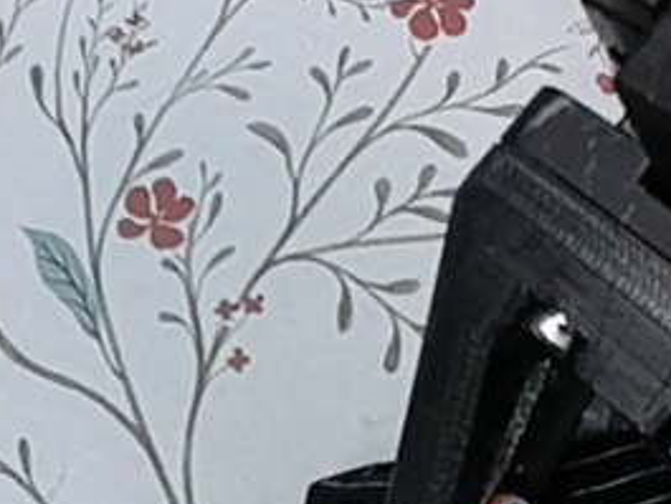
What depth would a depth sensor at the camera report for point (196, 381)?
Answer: Approximately 6.0 inches
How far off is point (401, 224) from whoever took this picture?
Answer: Approximately 6.5 inches
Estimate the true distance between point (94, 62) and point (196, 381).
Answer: Approximately 3.2 inches
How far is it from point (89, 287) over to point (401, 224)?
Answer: Approximately 2.4 inches
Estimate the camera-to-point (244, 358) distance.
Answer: Approximately 6.1 inches
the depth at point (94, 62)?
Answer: Approximately 7.4 inches
